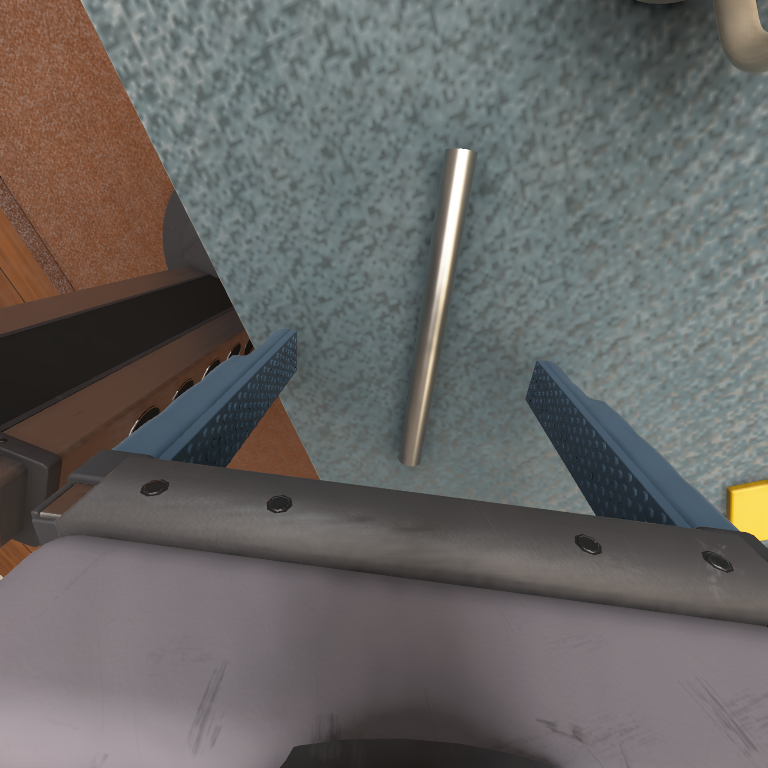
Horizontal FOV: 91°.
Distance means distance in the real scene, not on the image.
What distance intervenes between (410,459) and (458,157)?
171mm

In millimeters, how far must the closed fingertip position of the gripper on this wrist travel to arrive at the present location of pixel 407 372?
31

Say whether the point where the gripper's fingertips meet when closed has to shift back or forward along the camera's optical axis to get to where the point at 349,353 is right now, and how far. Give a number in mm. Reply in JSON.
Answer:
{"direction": "forward", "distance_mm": 28}

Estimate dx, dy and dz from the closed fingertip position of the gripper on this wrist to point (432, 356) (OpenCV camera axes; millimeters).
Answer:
(12, -6, 9)

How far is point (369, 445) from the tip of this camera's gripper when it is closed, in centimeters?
8.1

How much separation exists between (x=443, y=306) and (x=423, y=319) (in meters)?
0.013

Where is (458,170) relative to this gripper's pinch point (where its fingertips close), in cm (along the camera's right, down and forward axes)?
(1.9, -9.0, -3.0)

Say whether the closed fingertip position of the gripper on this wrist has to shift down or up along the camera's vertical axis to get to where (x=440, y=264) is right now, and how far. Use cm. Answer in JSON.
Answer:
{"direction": "up", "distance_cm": 5.2}

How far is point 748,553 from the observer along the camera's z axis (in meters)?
0.073

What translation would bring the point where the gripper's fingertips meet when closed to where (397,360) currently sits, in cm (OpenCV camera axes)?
(-0.8, -0.4, 2.8)

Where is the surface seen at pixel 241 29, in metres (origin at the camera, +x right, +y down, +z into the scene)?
(-0.066, -0.164, 0.174)

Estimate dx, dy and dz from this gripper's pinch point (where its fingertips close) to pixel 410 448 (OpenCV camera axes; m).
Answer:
(0.001, 0.052, 0.035)

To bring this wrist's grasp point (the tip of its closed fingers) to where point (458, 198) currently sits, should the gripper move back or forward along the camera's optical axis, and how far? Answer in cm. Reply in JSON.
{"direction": "back", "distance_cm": 2.5}

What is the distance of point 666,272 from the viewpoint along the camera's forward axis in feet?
0.670

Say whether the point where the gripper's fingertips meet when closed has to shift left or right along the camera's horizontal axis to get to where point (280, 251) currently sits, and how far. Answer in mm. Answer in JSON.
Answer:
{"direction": "left", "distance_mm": 75}

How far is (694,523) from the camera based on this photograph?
0.310 ft

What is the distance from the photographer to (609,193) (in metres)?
0.191

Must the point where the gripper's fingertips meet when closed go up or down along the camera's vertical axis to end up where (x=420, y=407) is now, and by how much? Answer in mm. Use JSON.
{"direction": "down", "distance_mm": 25}

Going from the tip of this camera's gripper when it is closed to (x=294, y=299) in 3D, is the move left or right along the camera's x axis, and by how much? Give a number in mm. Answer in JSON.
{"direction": "left", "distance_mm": 69}
